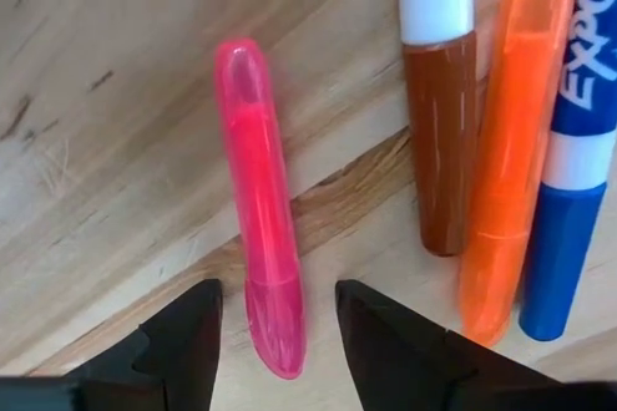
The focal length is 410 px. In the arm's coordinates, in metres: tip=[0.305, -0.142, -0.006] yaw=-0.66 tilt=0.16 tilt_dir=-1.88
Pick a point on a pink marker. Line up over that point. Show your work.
Pink marker: at (274, 290)
Where the gripper would land: (288, 298)
Gap right in the image ≈ -0.006 m
Gap up in the image ≈ 0.012 m
Image right, in the arm's axes = (cos(yaw), sin(yaw)) = (cos(-0.66), sin(-0.66)) = (0.790, -0.613)
Image up, in the arm's axes = (-sin(yaw), cos(yaw)) = (0.613, 0.790)
Move = gap right × image right + gap up × image up = -0.006 × (0.790, -0.613) + 0.012 × (0.613, 0.790) = (0.003, 0.013) m
Goal = tip + move = (0.305, -0.142) + (0.003, 0.013) = (0.308, -0.129) m
Length of the move = √(0.003² + 0.013²) = 0.013 m
Lined up to begin with (within 0.02 m)? 0.013 < 0.02, so yes
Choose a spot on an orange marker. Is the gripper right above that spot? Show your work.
Orange marker: at (535, 19)
Where the gripper would land: (288, 298)
Gap right in the image ≈ 0.036 m
Gap up in the image ≈ 0.067 m
Image right, in the arm's axes = (cos(yaw), sin(yaw)) = (cos(-0.66), sin(-0.66)) = (0.790, -0.613)
Image up, in the arm's axes = (-sin(yaw), cos(yaw)) = (0.613, 0.790)
Move = gap right × image right + gap up × image up = 0.036 × (0.790, -0.613) + 0.067 × (0.613, 0.790) = (0.070, 0.031) m
Goal = tip + move = (0.305, -0.142) + (0.070, 0.031) = (0.375, -0.111) m
Length of the move = √(0.070² + 0.031²) = 0.077 m
Lined up (within 0.02 m)? 0.077 ≥ 0.02, so no
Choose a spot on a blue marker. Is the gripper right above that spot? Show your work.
Blue marker: at (554, 226)
Where the gripper would land: (288, 298)
Gap right in the image ≈ 0.052 m
Gap up in the image ≈ 0.029 m
Image right, in the arm's axes = (cos(yaw), sin(yaw)) = (cos(-0.66), sin(-0.66)) = (0.790, -0.613)
Image up, in the arm's axes = (-sin(yaw), cos(yaw)) = (0.613, 0.790)
Move = gap right × image right + gap up × image up = 0.052 × (0.790, -0.613) + 0.029 × (0.613, 0.790) = (0.059, -0.009) m
Goal = tip + move = (0.305, -0.142) + (0.059, -0.009) = (0.364, -0.151) m
Length of the move = √(0.059² + (-0.009)²) = 0.060 m
Lined up (within 0.02 m)? 0.060 ≥ 0.02, so no
